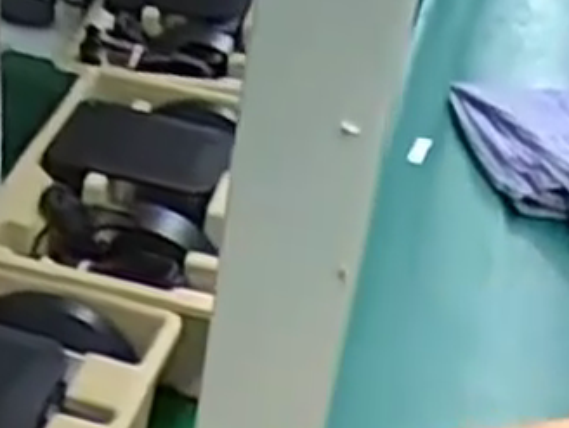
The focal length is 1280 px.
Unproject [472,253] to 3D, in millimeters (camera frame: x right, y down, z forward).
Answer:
(127, 27, 873)

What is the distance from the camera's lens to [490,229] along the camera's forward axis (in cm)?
90.3

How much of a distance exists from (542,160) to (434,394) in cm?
24.6

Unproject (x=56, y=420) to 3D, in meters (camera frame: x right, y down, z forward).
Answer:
(-0.099, 0.090, 0.549)

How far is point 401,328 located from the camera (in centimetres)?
79.1

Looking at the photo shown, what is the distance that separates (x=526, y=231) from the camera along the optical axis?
0.92 meters

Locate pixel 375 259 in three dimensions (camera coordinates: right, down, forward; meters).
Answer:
(0.060, 0.030, 0.850)

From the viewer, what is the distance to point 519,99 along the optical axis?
1061mm

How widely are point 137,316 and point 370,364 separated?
19.2cm

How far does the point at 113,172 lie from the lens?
2.344ft

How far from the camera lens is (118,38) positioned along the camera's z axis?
2.819 ft

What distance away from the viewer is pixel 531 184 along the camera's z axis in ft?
3.07

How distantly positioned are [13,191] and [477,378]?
0.30 metres

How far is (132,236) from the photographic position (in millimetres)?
689

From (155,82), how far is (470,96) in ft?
1.04

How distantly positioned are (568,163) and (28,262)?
0.44 metres

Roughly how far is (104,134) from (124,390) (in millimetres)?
219

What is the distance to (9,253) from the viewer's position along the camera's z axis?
63.8 cm
